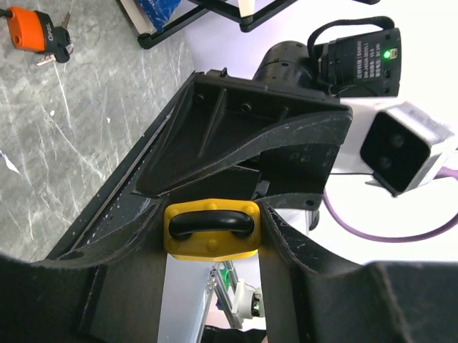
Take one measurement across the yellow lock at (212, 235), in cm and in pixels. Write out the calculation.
True size ≈ 2.8 cm
Endpoints: (212, 199), (212, 261)
Apparent size = 261 − 199 = 62 px
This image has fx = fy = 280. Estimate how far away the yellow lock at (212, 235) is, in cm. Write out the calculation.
Depth = focal length × true size / apparent size = 280 × 2.8 / 62 = 12.6 cm
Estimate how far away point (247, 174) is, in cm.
20.2
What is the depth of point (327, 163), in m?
0.19
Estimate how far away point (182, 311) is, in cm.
71.5
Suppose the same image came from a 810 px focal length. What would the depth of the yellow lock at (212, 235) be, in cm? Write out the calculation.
Depth = focal length × true size / apparent size = 810 × 2.8 / 62 = 36.6 cm
